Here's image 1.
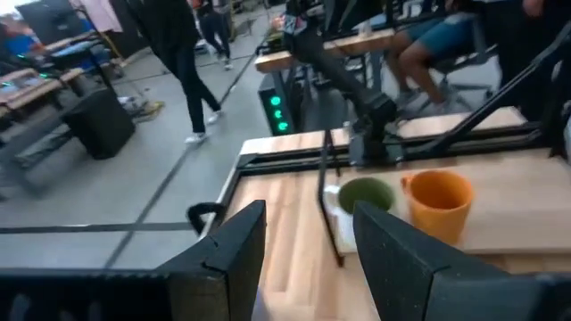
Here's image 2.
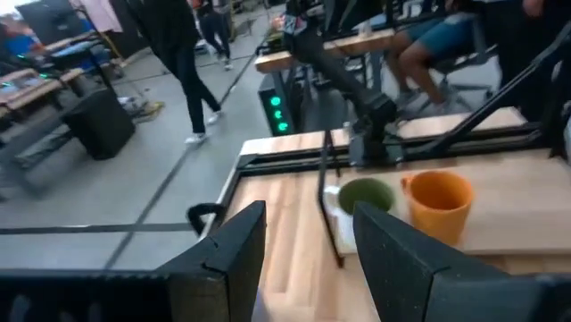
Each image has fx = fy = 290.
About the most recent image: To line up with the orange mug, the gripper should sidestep right.
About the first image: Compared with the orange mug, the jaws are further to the left in the image.
